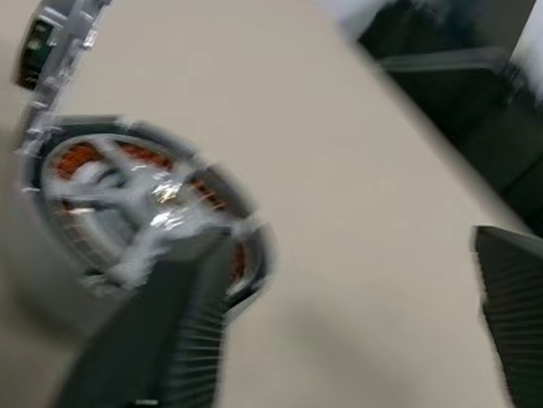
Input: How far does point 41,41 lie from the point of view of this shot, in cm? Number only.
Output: 13.3
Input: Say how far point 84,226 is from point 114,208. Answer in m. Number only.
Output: 0.016
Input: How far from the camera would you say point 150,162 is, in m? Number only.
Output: 0.203
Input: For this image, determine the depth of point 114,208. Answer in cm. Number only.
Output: 17.4
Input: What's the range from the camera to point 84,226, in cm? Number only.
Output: 15.9
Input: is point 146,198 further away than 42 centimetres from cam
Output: No.
